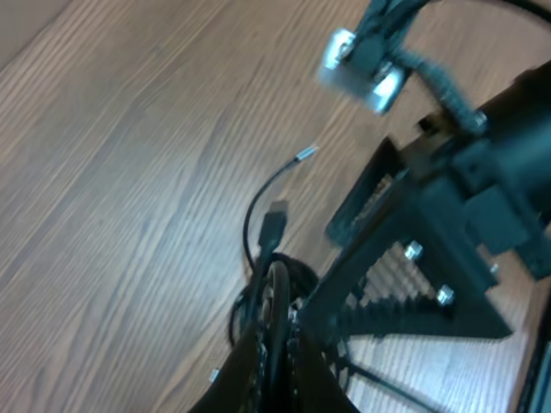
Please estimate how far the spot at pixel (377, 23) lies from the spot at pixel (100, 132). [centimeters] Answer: Just about 39.9 centimeters.
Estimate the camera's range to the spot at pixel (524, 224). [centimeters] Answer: Roughly 13.4 centimeters.
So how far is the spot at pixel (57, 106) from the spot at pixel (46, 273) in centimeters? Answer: Close to 20.5 centimeters.
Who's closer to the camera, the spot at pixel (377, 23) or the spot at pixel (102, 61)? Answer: The spot at pixel (377, 23).
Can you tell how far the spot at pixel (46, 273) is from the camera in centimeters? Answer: It's roughly 40.7 centimeters from the lens.
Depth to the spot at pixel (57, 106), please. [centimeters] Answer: Somewhere near 46.1 centimeters.
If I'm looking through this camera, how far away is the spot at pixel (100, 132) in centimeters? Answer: Close to 45.9 centimeters.
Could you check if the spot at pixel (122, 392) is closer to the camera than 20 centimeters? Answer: nope
